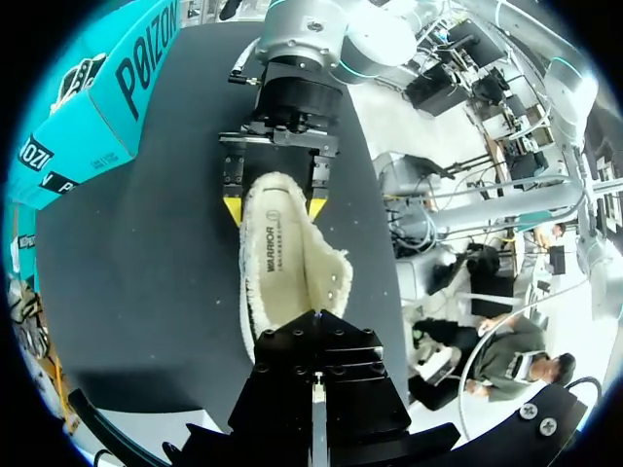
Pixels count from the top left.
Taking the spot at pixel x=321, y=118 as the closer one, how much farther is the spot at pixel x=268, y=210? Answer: Roughly 3.4in
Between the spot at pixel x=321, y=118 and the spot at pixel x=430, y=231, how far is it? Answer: Roughly 39.9in
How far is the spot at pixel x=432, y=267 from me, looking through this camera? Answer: Roughly 38.3in
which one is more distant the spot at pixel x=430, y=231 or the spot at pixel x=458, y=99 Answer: The spot at pixel x=458, y=99
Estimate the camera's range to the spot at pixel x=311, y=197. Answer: Roughly 9.4in
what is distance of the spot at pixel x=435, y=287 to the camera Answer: Roughly 35.8in
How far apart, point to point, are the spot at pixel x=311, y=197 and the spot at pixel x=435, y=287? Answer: Roughly 37.7in
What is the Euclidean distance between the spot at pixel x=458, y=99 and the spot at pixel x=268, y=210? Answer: Roughly 91.0in
